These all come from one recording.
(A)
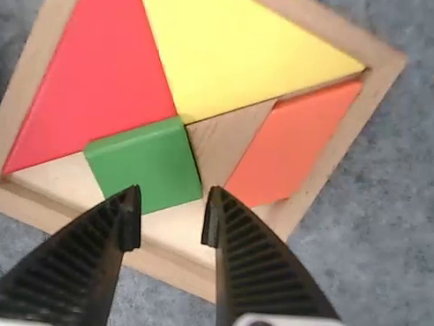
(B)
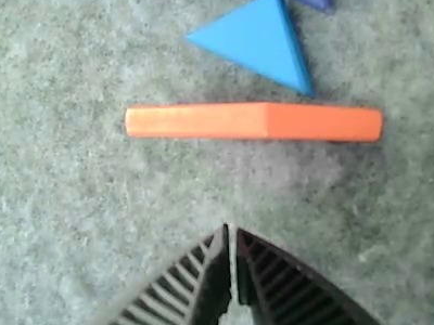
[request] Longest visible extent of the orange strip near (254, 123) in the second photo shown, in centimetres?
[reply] 8.4 cm
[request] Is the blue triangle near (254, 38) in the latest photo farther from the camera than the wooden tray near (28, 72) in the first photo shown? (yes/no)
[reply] yes
